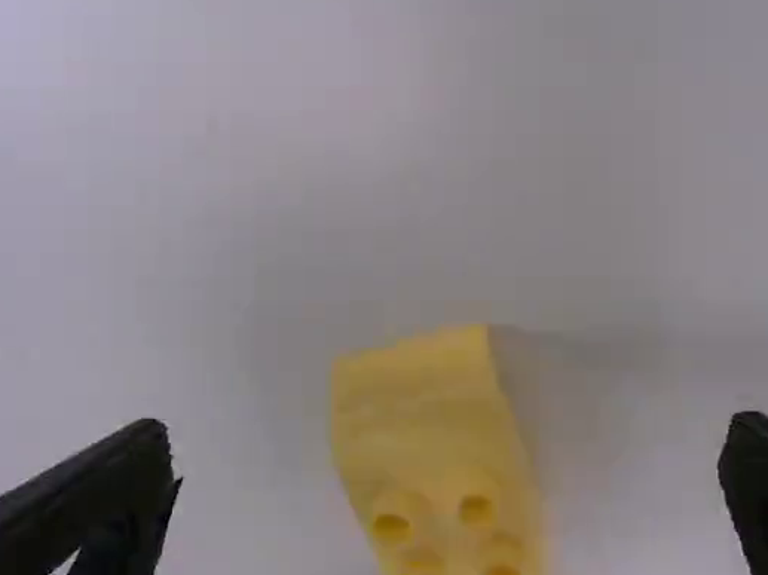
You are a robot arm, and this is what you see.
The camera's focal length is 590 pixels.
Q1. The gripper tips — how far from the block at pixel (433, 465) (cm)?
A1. It measures 1.0 cm.

